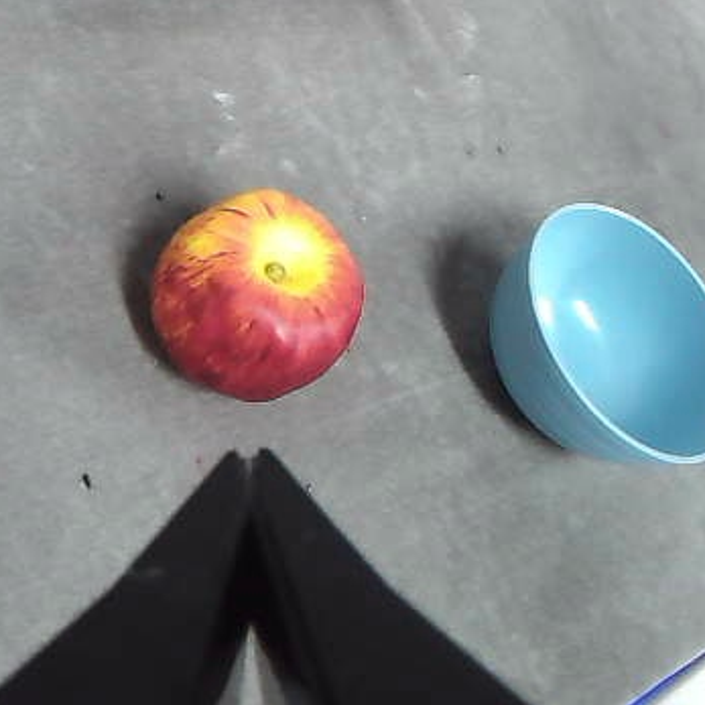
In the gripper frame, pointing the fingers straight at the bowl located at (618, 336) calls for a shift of 7 in to the right and 5 in down.
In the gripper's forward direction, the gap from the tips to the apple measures 7 in.
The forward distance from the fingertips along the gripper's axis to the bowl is 12 in.
